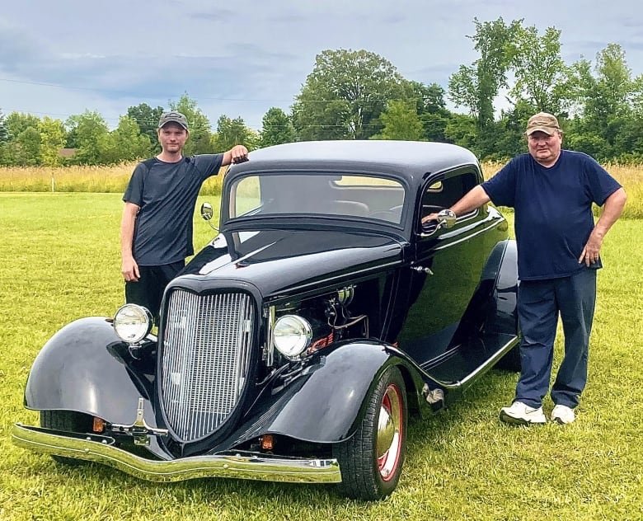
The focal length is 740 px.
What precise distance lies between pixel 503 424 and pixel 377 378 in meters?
1.77

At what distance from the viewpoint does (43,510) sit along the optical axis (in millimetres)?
3842

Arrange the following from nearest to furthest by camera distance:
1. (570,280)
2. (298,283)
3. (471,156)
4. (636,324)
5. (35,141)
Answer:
(298,283), (570,280), (471,156), (636,324), (35,141)

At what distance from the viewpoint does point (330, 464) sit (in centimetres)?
349

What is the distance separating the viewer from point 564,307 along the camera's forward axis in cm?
527

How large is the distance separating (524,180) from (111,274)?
7952 mm

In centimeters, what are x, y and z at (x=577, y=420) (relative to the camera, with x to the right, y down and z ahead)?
(182, 113, 528)

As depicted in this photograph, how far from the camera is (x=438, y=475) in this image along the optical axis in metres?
4.30

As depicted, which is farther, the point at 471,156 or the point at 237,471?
the point at 471,156

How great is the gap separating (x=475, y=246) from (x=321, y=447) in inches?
109

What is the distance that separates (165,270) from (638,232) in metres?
13.1

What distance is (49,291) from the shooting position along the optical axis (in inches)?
401

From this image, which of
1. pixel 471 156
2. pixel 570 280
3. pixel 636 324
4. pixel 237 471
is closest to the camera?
pixel 237 471

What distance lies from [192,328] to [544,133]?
9.07ft

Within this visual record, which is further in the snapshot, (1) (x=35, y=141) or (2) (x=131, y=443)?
(1) (x=35, y=141)

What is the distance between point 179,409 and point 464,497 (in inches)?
63.7

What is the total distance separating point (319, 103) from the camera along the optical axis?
79.9m

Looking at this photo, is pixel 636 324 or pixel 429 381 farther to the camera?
pixel 636 324

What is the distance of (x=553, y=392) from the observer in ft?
18.0

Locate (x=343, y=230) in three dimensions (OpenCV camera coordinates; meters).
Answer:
(0.15, -0.20, 5.00)

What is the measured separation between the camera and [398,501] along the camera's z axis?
3.94 meters

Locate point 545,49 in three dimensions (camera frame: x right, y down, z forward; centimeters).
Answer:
(1728, -1626, 5728)

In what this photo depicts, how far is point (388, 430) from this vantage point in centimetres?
403
